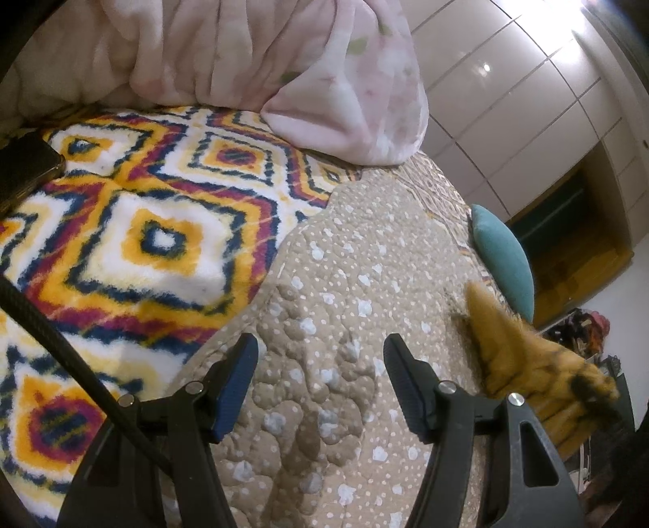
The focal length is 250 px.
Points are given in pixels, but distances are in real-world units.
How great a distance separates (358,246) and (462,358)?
0.199 metres

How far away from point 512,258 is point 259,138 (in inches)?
32.67

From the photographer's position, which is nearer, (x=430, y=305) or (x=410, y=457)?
(x=410, y=457)

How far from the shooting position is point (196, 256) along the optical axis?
13.4 centimetres

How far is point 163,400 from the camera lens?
6.6 cm

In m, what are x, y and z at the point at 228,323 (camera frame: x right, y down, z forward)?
(-0.049, 0.027, 0.123)

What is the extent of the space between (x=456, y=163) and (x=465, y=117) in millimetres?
408

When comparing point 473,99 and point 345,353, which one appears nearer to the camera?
point 345,353

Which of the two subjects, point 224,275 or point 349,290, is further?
point 349,290

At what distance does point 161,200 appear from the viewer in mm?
135

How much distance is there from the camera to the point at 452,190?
1059 mm

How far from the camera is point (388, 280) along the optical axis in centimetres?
24.1

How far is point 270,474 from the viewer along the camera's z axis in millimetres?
88

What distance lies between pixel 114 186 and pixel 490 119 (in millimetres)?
2238

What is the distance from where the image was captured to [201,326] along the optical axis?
0.388 ft

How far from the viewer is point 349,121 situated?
0.858ft

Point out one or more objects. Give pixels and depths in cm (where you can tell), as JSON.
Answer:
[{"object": "bright diamond-patterned blanket", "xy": [134, 244], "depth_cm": 11.2}, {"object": "dark phone", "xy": [22, 167]}, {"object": "teal cushion", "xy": [503, 260], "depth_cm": 65.8}, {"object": "quilt", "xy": [357, 284], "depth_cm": 20.5}, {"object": "pink comforter", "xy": [252, 61]}]

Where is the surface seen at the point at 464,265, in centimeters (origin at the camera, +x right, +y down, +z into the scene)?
(32.2, -1.7, 49.2)
